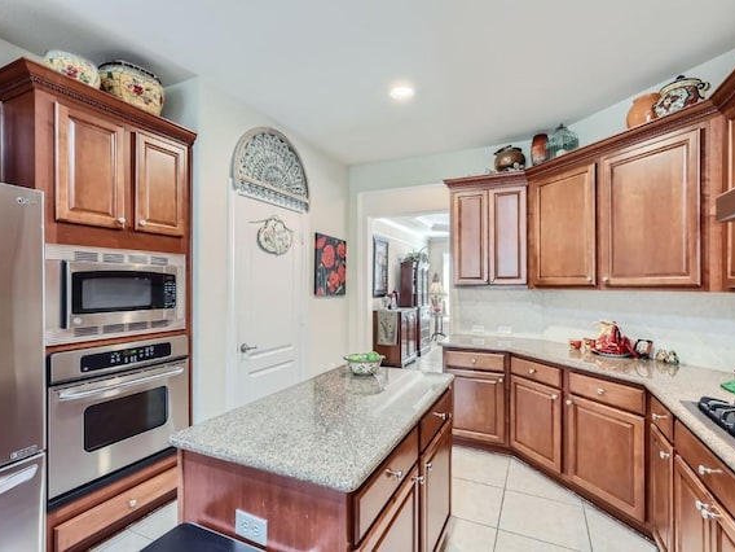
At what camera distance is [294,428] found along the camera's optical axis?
137 centimetres

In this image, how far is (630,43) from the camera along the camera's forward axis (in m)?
2.16

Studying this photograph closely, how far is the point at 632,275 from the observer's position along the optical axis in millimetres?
2436

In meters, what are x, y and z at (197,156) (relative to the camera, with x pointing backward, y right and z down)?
(-2.56, -1.17, -0.82)

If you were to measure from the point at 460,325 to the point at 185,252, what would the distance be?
8.72 ft

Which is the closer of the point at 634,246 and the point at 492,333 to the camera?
the point at 634,246

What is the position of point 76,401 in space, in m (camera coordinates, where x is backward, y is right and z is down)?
(-1.85, -1.45, 0.62)

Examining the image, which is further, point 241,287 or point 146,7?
point 241,287

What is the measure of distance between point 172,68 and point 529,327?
354 centimetres

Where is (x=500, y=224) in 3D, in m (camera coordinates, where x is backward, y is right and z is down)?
(-3.39, 1.18, -0.46)

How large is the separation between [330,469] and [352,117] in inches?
110

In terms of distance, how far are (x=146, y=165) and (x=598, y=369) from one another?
9.89 feet

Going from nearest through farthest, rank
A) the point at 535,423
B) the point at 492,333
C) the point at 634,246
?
1. the point at 634,246
2. the point at 535,423
3. the point at 492,333

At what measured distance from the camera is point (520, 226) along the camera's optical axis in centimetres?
330

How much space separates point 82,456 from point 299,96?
2.61m

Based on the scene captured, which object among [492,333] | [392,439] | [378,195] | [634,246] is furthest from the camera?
[378,195]

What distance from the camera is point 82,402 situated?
187cm

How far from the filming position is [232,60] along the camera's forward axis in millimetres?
2332

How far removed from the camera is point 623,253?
8.18ft

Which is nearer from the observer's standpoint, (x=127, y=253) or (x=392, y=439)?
(x=392, y=439)

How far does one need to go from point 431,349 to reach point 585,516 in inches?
228

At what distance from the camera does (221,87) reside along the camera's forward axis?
267cm

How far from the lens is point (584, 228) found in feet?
9.14
